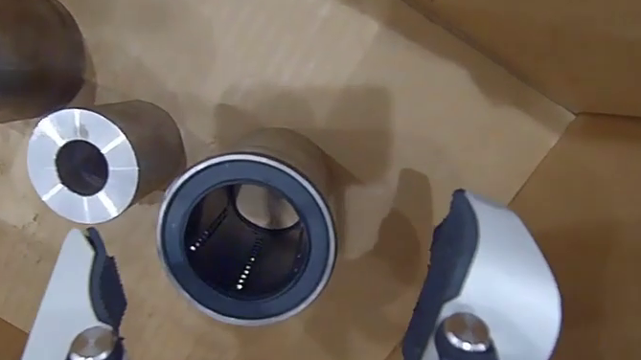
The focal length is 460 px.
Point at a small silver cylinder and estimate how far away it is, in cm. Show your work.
Pixel: (94, 161)
Edges: (99, 106), (112, 218)
Size in the image = √((112 − 99)² + (218 − 106)²) = 113 px
Actual size ≈ 3.6 cm
Depth = focal length × actual size / size in the image = 460 × 3.6 / 113 = 14.7 cm
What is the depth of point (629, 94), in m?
0.121
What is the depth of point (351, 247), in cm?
19.9
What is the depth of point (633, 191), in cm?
12.4
